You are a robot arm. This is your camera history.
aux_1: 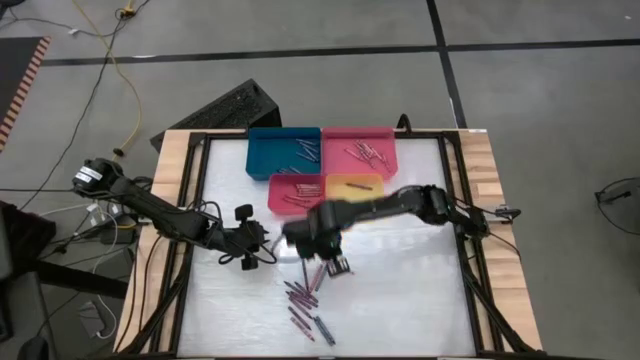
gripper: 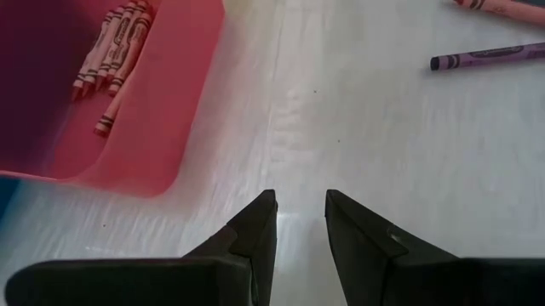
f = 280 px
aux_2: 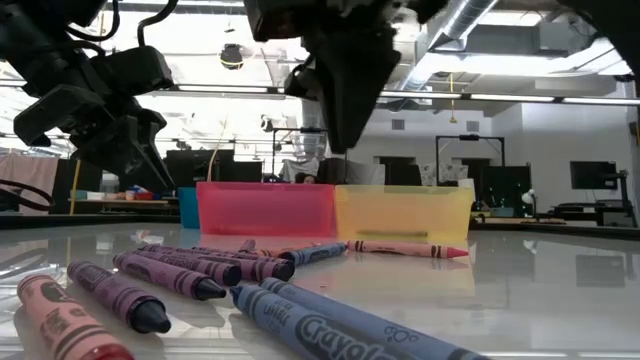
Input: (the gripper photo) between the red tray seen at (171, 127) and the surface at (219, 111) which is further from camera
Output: The surface at (219, 111).
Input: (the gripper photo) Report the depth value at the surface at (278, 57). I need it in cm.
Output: 20.4 centimetres.
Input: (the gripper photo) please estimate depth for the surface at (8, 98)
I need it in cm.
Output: 18.1 centimetres.
